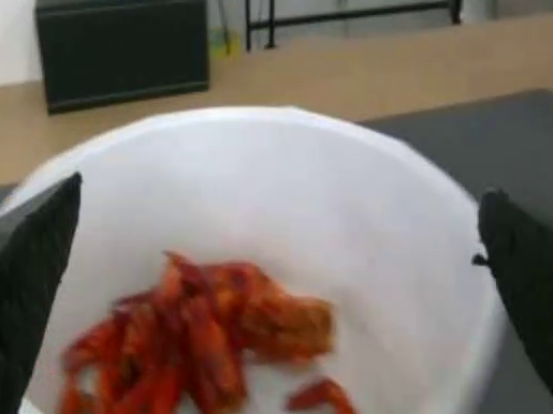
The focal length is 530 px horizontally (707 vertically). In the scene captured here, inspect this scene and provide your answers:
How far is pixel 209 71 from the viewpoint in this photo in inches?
28.38

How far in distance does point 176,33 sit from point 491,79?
1.349 feet

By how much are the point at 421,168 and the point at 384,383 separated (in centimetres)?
8.9

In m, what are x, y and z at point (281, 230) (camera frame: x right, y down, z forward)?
(0.003, 0.011, 0.338)

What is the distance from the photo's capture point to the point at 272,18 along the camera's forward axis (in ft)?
9.770

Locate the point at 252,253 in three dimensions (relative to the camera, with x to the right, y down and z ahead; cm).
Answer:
(-1.6, 2.3, 34.4)

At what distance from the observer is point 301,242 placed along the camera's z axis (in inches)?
13.09

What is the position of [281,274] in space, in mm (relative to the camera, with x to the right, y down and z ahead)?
(3, 32, 339)

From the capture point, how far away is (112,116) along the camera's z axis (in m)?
0.604

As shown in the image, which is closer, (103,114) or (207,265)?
(207,265)

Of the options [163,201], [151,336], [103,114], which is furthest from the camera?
[103,114]

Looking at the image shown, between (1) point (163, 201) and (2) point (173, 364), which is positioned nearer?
(2) point (173, 364)

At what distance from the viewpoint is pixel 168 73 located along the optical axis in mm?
637

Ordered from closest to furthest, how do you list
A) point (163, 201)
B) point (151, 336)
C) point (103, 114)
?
1. point (151, 336)
2. point (163, 201)
3. point (103, 114)

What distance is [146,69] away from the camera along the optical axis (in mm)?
626

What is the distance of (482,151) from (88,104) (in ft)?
1.453

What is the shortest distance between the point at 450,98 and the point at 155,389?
19.95 inches

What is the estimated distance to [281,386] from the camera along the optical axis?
11.43 inches

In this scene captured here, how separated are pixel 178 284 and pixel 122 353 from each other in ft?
0.136

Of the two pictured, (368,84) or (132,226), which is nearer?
(132,226)

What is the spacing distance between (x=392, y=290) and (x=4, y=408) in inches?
9.14

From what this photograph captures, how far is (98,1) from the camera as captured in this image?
594 millimetres

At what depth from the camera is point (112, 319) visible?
0.963 ft
